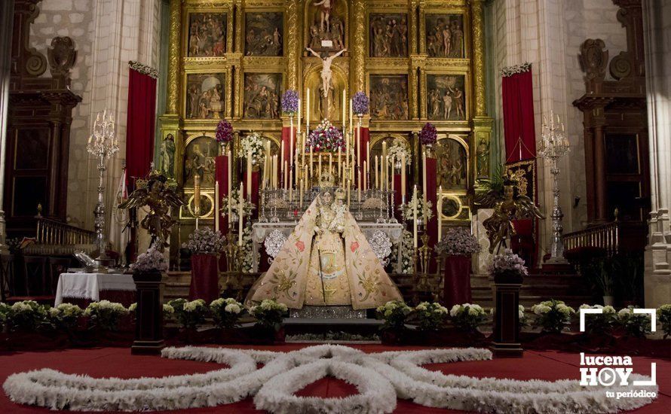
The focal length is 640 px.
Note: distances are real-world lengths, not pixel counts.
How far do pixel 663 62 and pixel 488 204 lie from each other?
2.93 meters

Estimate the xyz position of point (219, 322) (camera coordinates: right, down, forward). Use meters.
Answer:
(-1.10, 1.10, 6.14)

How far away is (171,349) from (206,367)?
72 cm

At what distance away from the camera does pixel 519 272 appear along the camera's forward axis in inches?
209

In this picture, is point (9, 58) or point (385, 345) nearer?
point (385, 345)

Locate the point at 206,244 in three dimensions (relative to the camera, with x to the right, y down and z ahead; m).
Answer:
(-1.52, 0.44, 7.63)

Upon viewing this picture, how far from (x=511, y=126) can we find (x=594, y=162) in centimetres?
182

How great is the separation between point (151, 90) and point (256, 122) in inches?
97.6

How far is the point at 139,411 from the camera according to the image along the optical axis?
3.14m

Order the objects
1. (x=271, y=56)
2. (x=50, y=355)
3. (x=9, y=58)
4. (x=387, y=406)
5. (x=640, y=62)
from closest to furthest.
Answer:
(x=387, y=406) → (x=50, y=355) → (x=9, y=58) → (x=640, y=62) → (x=271, y=56)

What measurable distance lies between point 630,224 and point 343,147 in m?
5.70

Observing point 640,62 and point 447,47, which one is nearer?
point 640,62

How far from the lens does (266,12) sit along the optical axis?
51.2 feet

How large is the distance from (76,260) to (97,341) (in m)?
4.65

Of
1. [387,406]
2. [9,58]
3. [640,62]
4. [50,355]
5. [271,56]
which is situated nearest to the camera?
[387,406]

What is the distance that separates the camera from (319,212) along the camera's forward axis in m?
7.61

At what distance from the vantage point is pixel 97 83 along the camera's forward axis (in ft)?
42.9

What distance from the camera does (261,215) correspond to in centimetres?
1201

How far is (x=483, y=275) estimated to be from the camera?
10.4 metres

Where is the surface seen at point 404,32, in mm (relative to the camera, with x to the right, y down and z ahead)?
(1662, -4204, 15523)

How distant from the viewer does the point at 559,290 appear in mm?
9719

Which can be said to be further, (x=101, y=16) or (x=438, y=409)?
(x=101, y=16)

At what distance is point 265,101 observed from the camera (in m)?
15.2
